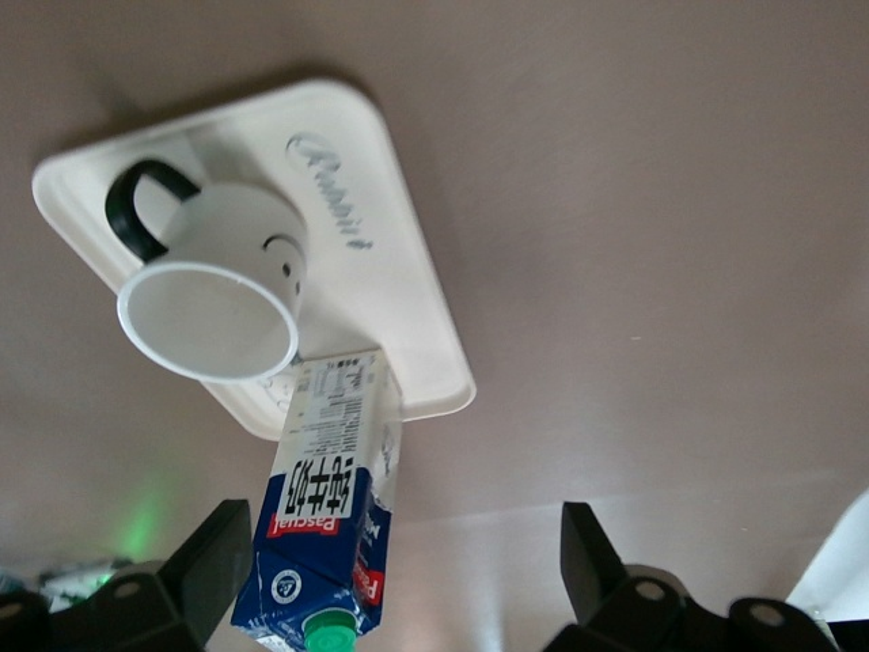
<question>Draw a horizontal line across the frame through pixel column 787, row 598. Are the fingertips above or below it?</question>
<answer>The fingertips appear above pixel column 787, row 598 in the frame.</answer>
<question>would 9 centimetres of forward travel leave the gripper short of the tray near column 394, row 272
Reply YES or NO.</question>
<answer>YES</answer>
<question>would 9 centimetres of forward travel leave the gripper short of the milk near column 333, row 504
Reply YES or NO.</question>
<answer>YES</answer>
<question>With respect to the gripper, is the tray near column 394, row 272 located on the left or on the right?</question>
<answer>Left, I think.</answer>
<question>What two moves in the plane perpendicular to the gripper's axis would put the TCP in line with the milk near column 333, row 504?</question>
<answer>To center the milk near column 333, row 504 on the tool axis, the gripper moves 59 millimetres to the left and 67 millimetres down.</answer>
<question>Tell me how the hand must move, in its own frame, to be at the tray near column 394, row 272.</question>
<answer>The fingertips will meet the tray near column 394, row 272 after a gripper-frame move of 21 millimetres to the left, 86 millimetres up and 216 millimetres forward.</answer>
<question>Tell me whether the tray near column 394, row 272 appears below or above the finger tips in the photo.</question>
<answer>The tray near column 394, row 272 appears above the finger tips in the photo.</answer>
